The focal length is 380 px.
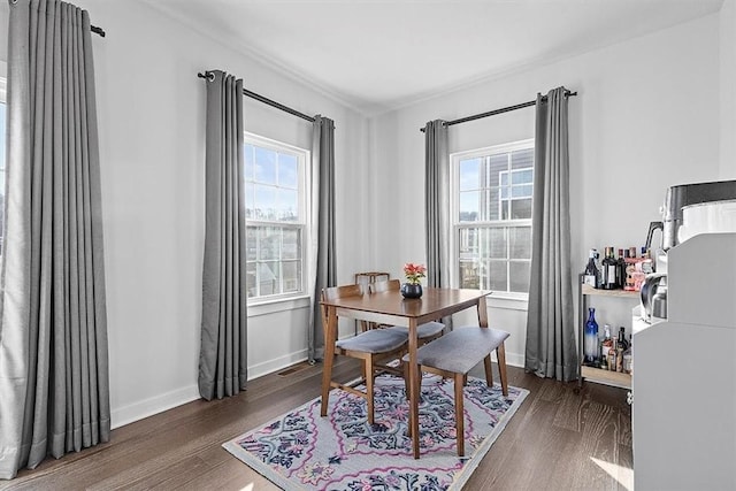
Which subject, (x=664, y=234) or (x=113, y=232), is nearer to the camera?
(x=664, y=234)

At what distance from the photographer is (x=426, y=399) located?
266 centimetres

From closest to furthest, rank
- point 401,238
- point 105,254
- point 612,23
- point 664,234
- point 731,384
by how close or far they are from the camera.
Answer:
point 731,384 → point 664,234 → point 105,254 → point 612,23 → point 401,238

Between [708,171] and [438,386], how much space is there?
2411 mm

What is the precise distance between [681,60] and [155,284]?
3.99 m

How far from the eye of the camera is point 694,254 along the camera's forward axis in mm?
1122

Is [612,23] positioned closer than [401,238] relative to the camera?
Yes

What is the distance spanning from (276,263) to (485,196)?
211 centimetres

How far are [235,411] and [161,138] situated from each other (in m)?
1.89

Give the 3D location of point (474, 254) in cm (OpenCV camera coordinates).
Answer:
(107, 9, 385)

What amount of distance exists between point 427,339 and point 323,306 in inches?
35.3

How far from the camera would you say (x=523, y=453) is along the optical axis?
2029 mm

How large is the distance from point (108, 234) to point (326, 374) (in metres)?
1.58

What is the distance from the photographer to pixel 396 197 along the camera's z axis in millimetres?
4312

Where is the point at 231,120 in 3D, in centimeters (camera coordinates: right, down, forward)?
(-101, -93, 285)

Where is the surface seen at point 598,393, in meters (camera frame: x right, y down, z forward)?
(1.68, 1.08, 2.80)

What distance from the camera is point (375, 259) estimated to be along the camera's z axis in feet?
14.7

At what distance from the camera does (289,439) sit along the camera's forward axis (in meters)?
2.18

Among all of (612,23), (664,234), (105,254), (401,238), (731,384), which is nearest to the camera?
(731,384)

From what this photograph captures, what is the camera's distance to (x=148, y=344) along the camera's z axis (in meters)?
2.53

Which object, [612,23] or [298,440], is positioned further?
[612,23]

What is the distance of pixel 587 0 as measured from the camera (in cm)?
247

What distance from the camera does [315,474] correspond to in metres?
1.86
